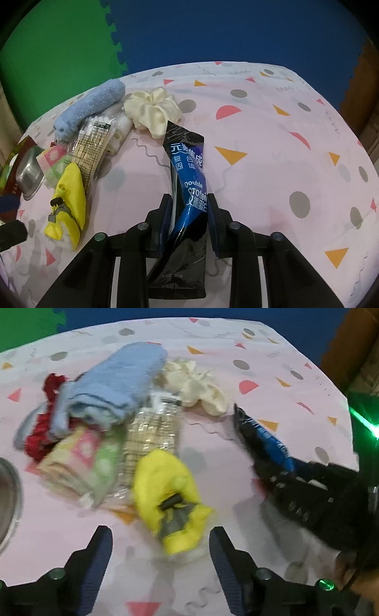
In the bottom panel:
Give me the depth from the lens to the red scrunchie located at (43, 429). Close to 18.3 cm.
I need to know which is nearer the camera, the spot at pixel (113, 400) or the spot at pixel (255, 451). That would be the spot at pixel (113, 400).
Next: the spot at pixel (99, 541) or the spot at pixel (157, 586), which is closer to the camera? The closer one is the spot at pixel (99, 541).
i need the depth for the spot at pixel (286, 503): The camera is 15.7 cm from the spot at pixel (286, 503).
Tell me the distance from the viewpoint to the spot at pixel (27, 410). That's 22.8 cm.
